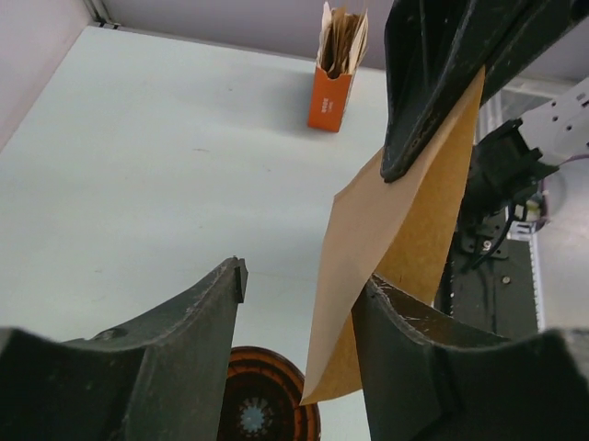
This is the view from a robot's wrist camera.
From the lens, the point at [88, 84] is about 64.2 cm away.
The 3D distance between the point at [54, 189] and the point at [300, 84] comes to 44.7 cm.
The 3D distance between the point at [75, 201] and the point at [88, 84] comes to 24.3 cm.
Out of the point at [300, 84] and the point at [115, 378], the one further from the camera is the point at [300, 84].
